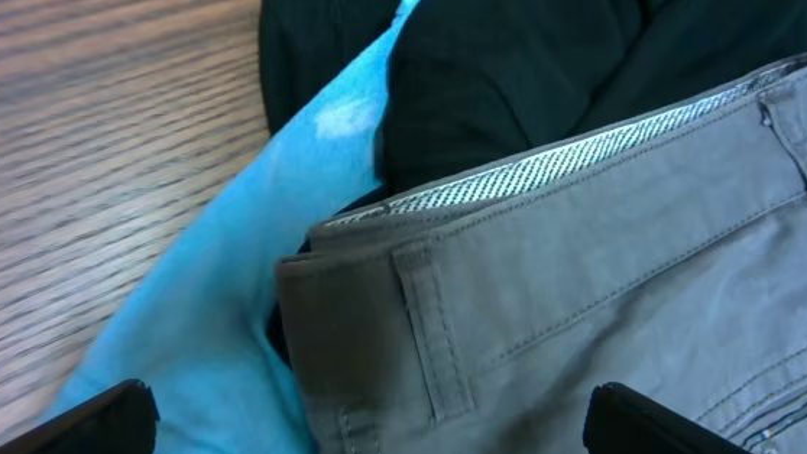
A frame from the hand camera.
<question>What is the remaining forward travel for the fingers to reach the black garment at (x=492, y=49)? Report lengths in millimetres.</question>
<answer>89 millimetres</answer>
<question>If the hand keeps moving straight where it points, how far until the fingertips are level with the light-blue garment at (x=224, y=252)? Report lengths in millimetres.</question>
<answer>48 millimetres</answer>
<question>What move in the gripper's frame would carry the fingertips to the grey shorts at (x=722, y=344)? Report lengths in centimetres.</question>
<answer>11.3 centimetres right / 2.3 centimetres down / 5.1 centimetres forward</answer>
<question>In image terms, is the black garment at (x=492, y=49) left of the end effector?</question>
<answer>Nope</answer>
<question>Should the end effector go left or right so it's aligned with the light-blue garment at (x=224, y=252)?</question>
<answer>Left</answer>
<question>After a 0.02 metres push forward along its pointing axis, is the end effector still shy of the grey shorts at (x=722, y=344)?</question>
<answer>Yep</answer>
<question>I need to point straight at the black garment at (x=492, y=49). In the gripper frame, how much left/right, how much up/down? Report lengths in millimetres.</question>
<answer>38 millimetres right / 63 millimetres up</answer>
